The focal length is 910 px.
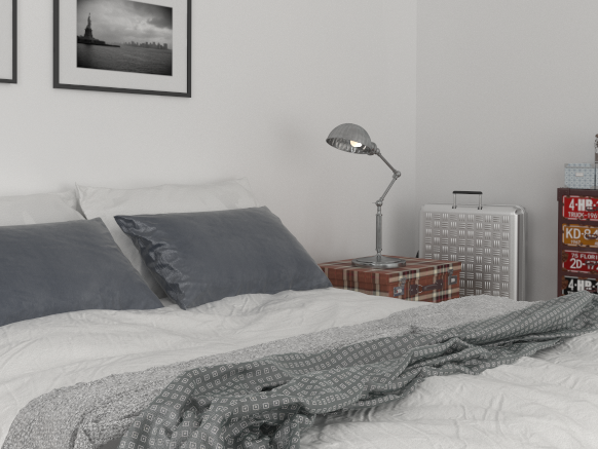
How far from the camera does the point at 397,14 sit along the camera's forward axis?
5.37 metres

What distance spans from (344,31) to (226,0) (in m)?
0.92

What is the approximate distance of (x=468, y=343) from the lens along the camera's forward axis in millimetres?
2556

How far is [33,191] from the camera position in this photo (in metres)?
3.58

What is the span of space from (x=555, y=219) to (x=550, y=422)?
10.2 feet

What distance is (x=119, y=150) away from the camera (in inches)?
153

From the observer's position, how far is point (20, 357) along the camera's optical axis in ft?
8.36

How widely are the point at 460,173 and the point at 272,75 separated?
4.73ft

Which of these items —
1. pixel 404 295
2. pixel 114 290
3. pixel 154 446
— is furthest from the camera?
pixel 404 295

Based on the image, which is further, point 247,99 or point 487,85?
point 487,85

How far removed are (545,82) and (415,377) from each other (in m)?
3.11

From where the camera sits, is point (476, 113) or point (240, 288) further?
point (476, 113)

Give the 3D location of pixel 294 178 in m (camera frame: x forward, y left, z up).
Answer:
(4.74, 0.02, 0.24)

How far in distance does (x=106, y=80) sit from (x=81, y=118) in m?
0.20

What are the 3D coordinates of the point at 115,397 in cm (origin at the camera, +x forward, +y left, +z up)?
(205, 40, -38)

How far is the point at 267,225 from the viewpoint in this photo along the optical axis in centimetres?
380

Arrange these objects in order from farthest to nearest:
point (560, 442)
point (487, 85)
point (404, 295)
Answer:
point (487, 85)
point (404, 295)
point (560, 442)

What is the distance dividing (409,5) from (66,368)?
3698mm

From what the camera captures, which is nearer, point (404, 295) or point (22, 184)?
point (22, 184)

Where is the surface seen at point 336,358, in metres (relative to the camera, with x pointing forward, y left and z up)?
(2.37, -0.10, -0.34)

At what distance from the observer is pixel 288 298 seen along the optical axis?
3560 millimetres

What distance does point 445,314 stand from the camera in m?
2.98

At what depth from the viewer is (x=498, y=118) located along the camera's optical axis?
5205 millimetres
